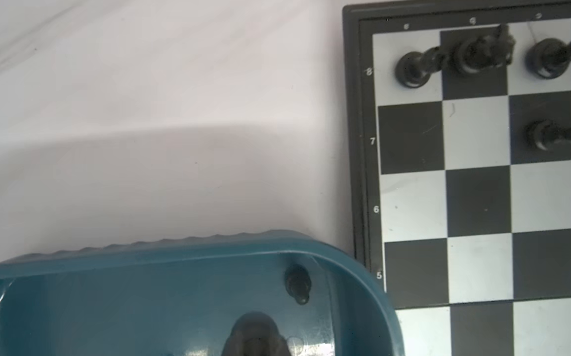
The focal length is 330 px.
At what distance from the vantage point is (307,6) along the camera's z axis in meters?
0.198

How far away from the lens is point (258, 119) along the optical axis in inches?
7.92

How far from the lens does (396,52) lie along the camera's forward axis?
0.185 m

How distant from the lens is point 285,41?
0.199 m

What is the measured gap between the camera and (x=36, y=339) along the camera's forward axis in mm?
199

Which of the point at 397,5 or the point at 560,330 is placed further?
the point at 560,330

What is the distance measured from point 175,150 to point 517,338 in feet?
0.730

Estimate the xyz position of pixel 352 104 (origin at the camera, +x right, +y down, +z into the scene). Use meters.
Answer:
(0.036, -0.038, 0.185)

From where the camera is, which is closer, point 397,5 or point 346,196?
point 397,5

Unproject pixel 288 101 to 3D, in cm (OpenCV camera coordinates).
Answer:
(0.1, -4.4, 20.2)

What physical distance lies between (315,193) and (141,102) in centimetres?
11.8

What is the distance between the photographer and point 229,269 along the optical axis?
205 millimetres

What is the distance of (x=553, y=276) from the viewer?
0.202m

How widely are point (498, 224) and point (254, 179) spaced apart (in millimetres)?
139

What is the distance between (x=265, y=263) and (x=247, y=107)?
0.090 meters

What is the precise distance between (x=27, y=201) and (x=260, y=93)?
158 mm

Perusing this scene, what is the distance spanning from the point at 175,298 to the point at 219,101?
4.61 inches

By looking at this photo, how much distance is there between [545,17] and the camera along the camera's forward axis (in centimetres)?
19.0

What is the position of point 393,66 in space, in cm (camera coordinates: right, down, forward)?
(5.7, -5.7, 18.5)

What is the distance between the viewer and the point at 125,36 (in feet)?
0.626
